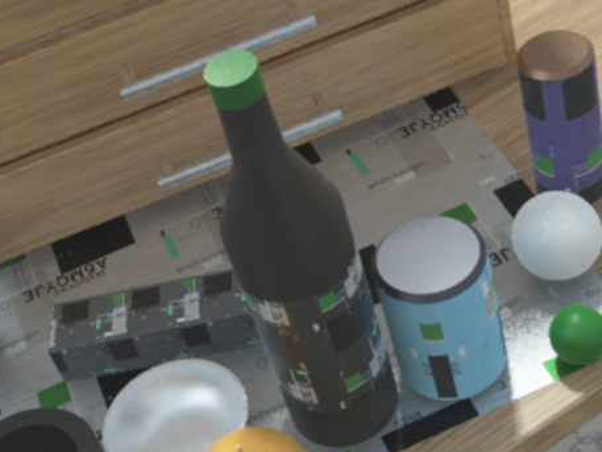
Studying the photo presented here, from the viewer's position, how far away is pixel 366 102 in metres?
1.12

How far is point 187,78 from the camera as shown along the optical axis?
104.6 cm

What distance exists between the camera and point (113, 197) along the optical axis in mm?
1099

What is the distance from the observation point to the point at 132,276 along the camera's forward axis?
42.39 inches

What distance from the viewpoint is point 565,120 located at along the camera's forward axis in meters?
0.95

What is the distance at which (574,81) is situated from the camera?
92.9 centimetres

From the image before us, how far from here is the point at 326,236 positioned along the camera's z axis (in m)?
0.79

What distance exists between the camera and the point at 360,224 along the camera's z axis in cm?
105.9
